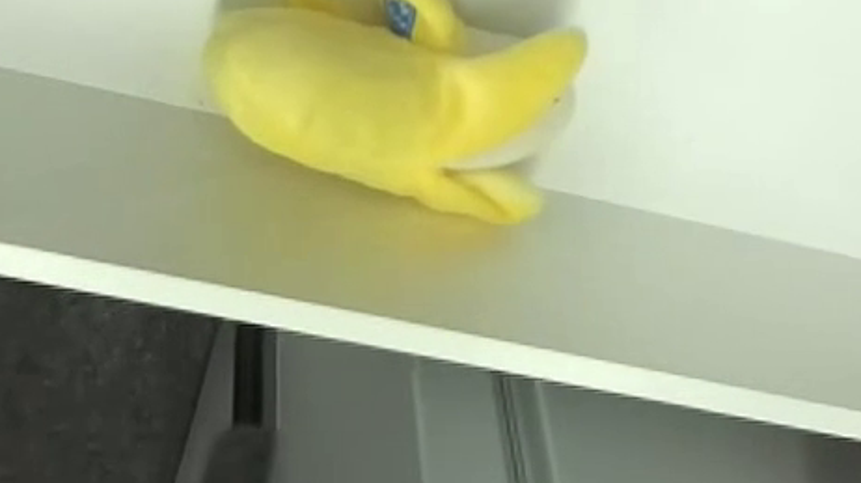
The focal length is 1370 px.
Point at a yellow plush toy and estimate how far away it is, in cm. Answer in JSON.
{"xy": [382, 94], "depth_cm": 43.8}
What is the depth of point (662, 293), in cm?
48.9
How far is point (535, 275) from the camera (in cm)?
47.5
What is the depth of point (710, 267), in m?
0.511
